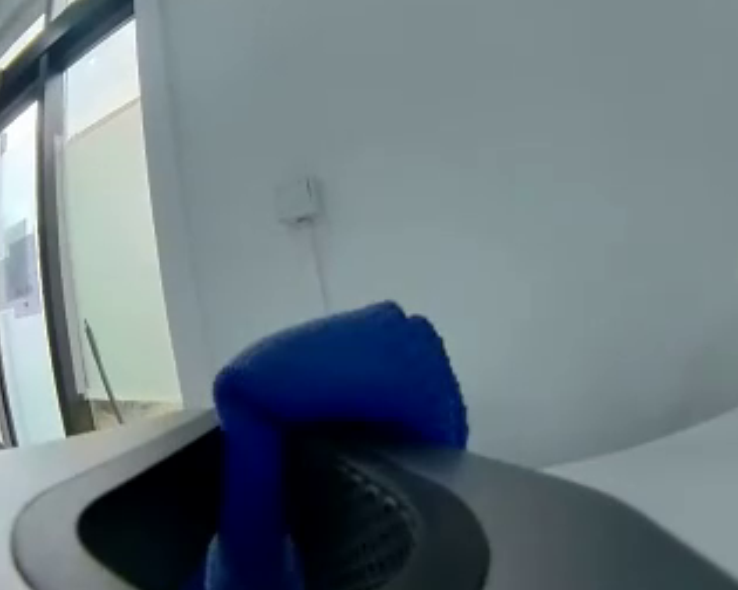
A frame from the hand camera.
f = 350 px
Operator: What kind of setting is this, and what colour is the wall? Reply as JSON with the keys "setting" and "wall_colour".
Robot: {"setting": "indoor room", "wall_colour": "white"}
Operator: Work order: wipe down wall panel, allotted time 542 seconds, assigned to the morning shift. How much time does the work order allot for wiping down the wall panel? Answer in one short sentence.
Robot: The work order allots 542 seconds for wiping down the wall panel.
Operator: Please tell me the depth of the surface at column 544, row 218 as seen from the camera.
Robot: 59.6 cm.
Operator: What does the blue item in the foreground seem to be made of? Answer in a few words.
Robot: Some kind of soft fabric
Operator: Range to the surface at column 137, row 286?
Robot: 112.4 cm.
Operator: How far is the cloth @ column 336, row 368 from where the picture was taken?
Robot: 8.6 cm.
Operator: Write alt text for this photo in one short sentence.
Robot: A blue item hangs over part of a dark gripper in front of a plain wall, with a window on the left.
